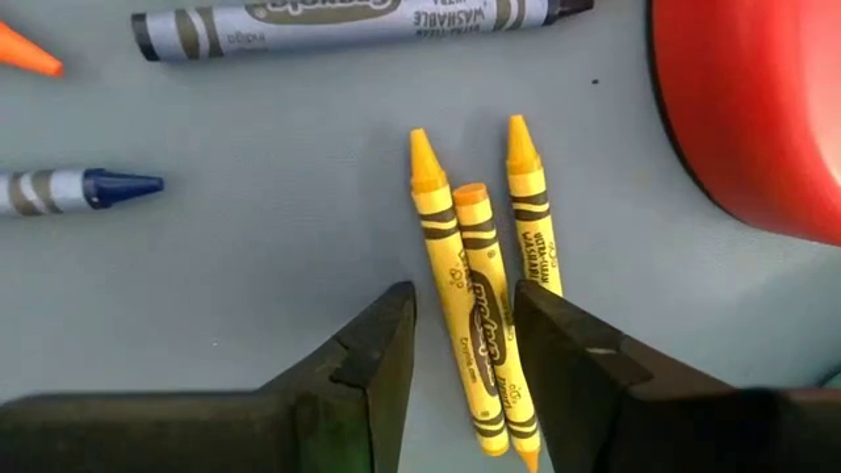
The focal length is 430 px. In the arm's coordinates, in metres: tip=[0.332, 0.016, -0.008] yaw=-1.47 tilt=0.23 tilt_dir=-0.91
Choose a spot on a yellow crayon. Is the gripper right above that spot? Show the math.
Yellow crayon: pixel (430, 188)
Going straight down, the gripper lands at: (462, 307)
Gap right in the picture ~ -0.010 m
Gap up in the picture ~ 0.032 m
Picture right, in the arm's axes = (cos(yaw), sin(yaw)) = (cos(-1.47), sin(-1.47)) = (0.101, -0.995)
Picture up, in the arm's axes = (-sin(yaw), cos(yaw)) = (0.995, 0.101)
Move = gap right * picture right + gap up * picture up = -0.010 * (0.101, -0.995) + 0.032 * (0.995, 0.101) = (0.031, 0.013) m
Goal = tip + move = (0.332, 0.016) + (0.031, 0.013) = (0.363, 0.029) m
Distance to move = sqrt(0.031**2 + 0.013**2) = 0.034 m
Lined up (within 0.02 m)? 0.034 >= 0.02, so no
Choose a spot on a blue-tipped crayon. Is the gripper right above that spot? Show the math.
Blue-tipped crayon: pixel (57, 191)
Going straight down, the gripper lands at: (462, 307)
Gap right in the picture ~ -0.080 m
Gap up in the picture ~ 0.033 m
Picture right, in the arm's axes = (cos(yaw), sin(yaw)) = (cos(-1.47), sin(-1.47)) = (0.101, -0.995)
Picture up, in the arm's axes = (-sin(yaw), cos(yaw)) = (0.995, 0.101)
Move = gap right * picture right + gap up * picture up = -0.080 * (0.101, -0.995) + 0.033 * (0.995, 0.101) = (0.025, 0.083) m
Goal = tip + move = (0.332, 0.016) + (0.025, 0.083) = (0.357, 0.099) m
Distance to move = sqrt(0.025**2 + 0.083**2) = 0.087 m
Lined up (within 0.02 m)? 0.087 >= 0.02, so no
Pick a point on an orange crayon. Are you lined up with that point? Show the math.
Orange crayon: pixel (45, 63)
Going straight down, the gripper lands at: (462, 307)
Gap right in the picture ~ -0.079 m
Gap up in the picture ~ 0.055 m
Picture right, in the arm's axes = (cos(yaw), sin(yaw)) = (cos(-1.47), sin(-1.47)) = (0.101, -0.995)
Picture up, in the arm's axes = (-sin(yaw), cos(yaw)) = (0.995, 0.101)
Move = gap right * picture right + gap up * picture up = -0.079 * (0.101, -0.995) + 0.055 * (0.995, 0.101) = (0.047, 0.084) m
Goal = tip + move = (0.332, 0.016) + (0.047, 0.084) = (0.379, 0.100) m
Distance to move = sqrt(0.047**2 + 0.084**2) = 0.096 m
Lined up (within 0.02 m)? 0.096 >= 0.02, so no
